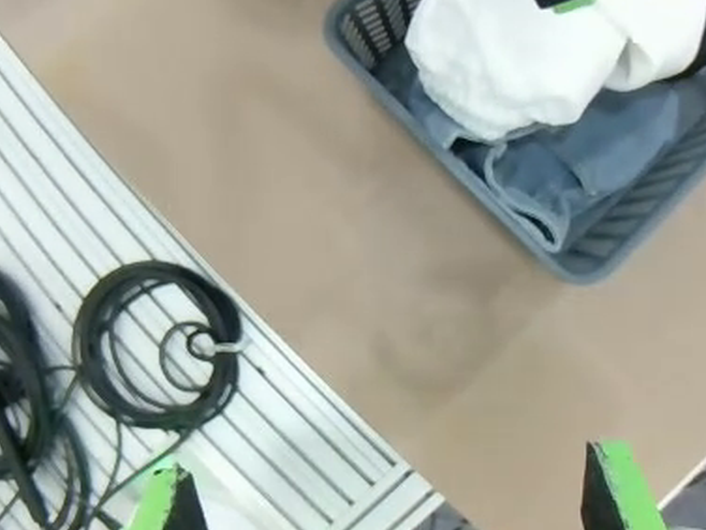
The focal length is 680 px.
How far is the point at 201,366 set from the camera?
2.176ft

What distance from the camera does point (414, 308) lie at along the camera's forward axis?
0.501 meters

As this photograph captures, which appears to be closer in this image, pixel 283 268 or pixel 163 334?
pixel 283 268

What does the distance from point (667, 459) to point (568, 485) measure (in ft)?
0.268

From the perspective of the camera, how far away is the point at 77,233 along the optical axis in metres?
0.692

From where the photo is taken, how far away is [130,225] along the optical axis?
68.2 centimetres

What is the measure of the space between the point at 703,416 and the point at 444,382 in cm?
20.6

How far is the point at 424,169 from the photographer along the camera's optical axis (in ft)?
1.637

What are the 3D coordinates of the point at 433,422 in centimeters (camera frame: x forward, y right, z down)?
(50.0, 5.9, 11.8)

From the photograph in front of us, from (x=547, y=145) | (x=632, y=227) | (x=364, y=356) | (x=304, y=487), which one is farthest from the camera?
(x=304, y=487)

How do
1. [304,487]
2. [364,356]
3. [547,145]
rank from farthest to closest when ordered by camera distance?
[304,487] > [364,356] > [547,145]

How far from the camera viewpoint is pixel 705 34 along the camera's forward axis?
368 mm

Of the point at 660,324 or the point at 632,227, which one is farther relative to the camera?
the point at 660,324

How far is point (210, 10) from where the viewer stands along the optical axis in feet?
1.709

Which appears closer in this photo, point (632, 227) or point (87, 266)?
point (632, 227)

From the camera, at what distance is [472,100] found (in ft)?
1.286

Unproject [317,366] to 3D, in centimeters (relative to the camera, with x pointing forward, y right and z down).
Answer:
(51.0, -2.7, 7.6)

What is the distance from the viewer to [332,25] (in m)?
0.381

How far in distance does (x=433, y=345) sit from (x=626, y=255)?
18.1 cm

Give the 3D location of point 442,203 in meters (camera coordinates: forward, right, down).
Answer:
(0.497, 0.065, -0.046)

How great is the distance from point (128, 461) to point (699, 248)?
0.589 meters

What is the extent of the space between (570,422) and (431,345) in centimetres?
12.1
